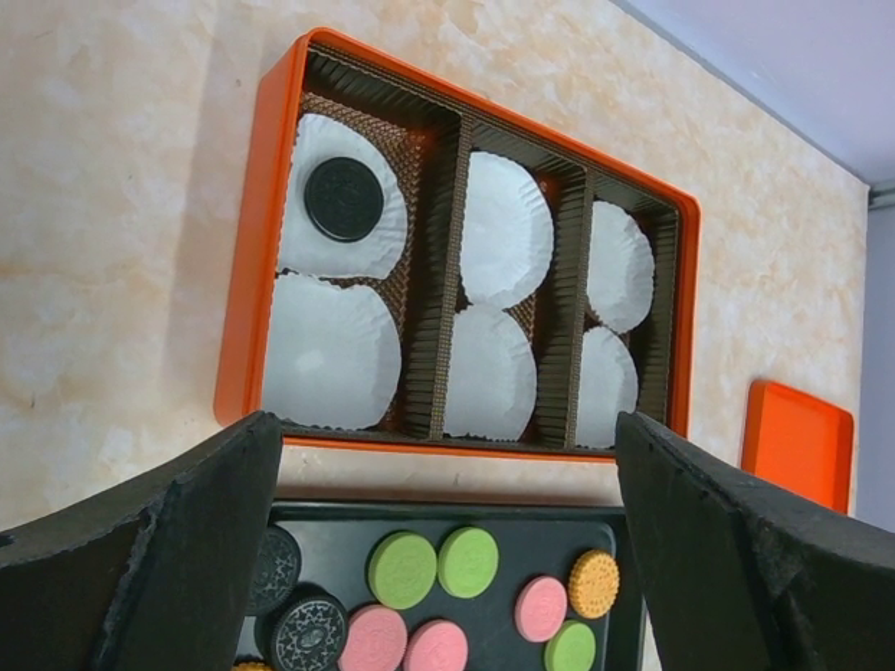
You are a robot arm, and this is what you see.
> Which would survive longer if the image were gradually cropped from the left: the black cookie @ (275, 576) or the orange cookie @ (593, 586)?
the orange cookie
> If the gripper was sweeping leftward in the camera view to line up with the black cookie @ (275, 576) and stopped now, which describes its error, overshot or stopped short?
stopped short
